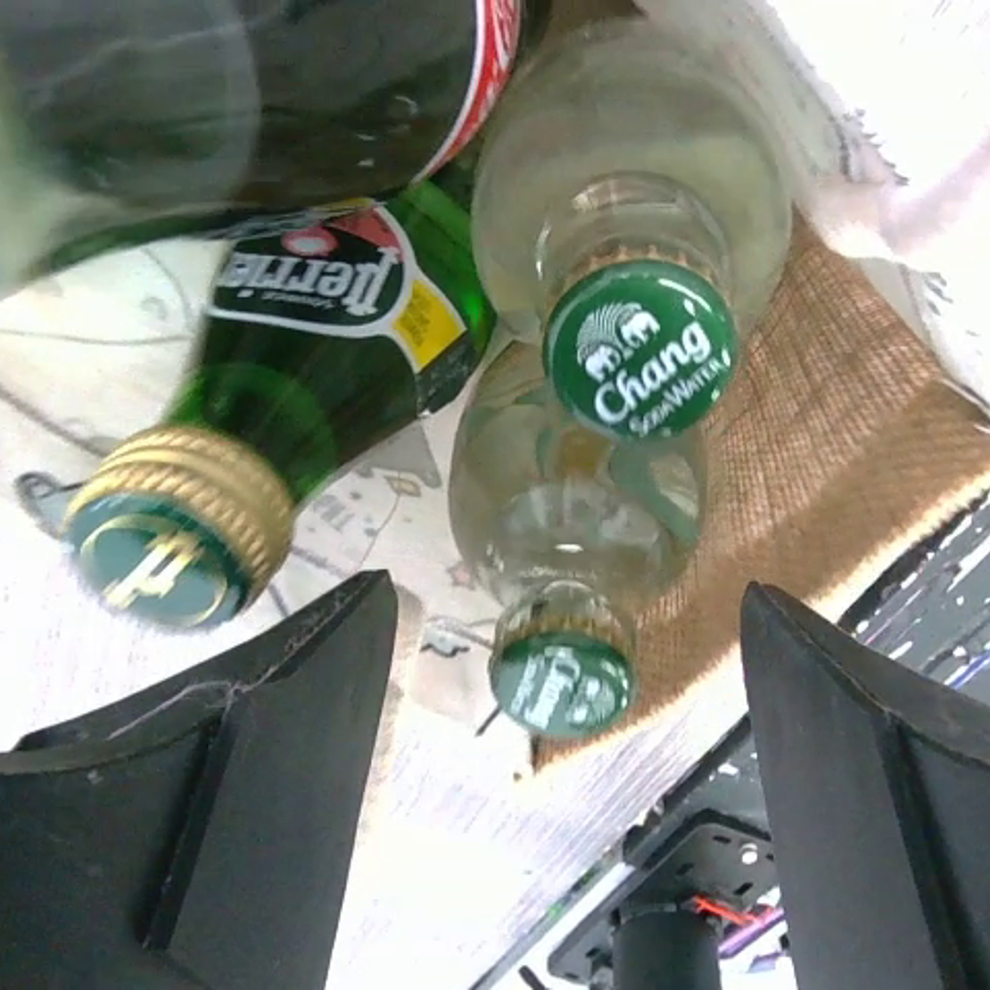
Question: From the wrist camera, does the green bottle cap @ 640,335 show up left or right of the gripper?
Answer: right

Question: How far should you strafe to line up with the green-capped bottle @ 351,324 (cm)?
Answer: 3.9 centimeters left

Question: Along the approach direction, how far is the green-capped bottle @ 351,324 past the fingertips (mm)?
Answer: 36 millimeters

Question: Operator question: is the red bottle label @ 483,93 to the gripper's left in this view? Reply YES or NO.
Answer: YES

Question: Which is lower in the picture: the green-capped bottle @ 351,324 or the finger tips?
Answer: the finger tips

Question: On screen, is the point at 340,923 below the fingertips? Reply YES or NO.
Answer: YES

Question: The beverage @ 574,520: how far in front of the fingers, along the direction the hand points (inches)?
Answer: 0.8 inches

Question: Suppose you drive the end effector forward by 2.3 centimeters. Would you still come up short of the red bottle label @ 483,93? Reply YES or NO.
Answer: YES

